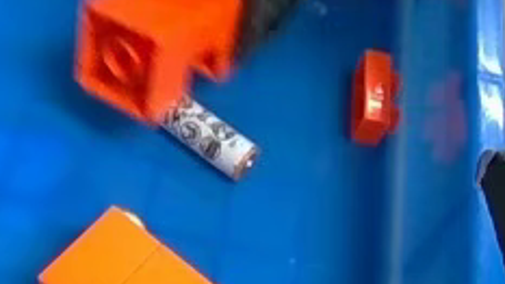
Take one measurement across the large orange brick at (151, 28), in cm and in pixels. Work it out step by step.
Actual span: about 4.8 cm
Edge pixels: (82, 19), (234, 40)
Span in the image = sqrt((234 - 82)^2 + (40 - 19)^2) = 153 px
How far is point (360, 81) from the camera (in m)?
0.28
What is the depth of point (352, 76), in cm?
29.2
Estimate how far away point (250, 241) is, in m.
0.26
